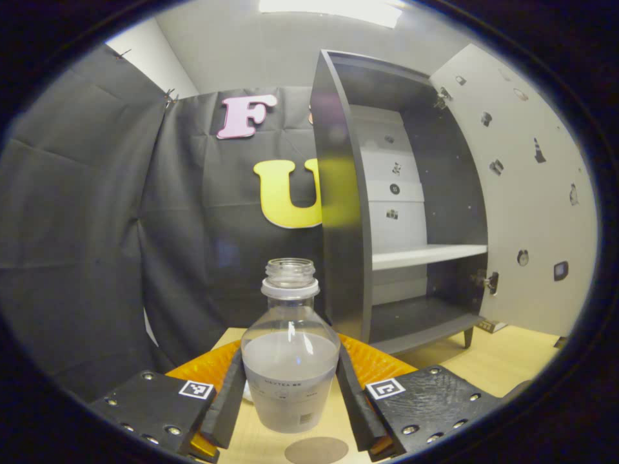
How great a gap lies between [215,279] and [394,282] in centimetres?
65.1

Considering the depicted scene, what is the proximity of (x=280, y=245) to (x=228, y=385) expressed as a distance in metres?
0.689

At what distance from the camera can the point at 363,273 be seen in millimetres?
336

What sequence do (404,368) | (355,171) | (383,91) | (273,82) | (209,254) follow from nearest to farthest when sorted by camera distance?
(404,368) < (355,171) < (383,91) < (209,254) < (273,82)

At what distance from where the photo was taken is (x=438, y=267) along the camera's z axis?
23.25 inches

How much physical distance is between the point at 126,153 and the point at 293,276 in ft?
3.110

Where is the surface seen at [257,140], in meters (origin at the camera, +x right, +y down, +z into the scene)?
(-0.219, -0.458, 0.803)

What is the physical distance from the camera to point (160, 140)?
722 millimetres

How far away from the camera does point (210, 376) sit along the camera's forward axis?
0.250ft

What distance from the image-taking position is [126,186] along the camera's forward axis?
0.558m

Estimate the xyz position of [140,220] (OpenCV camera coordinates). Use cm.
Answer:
(-71.2, -5.9, 65.7)

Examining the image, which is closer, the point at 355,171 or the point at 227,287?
the point at 355,171

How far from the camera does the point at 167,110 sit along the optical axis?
749 millimetres

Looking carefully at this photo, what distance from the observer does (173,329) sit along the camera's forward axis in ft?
2.092

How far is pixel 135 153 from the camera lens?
591 millimetres

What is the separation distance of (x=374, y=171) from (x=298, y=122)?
48.7 cm

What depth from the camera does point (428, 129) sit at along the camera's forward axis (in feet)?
1.782

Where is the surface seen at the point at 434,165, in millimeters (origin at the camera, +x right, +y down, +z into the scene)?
(429, -253, 573)

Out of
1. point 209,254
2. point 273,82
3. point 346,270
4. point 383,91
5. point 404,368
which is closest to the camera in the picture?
point 404,368

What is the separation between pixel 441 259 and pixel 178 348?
1032 mm

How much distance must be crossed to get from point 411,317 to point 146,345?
0.946 meters

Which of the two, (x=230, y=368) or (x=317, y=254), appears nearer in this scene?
(x=230, y=368)

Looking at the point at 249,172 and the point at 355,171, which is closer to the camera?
the point at 355,171
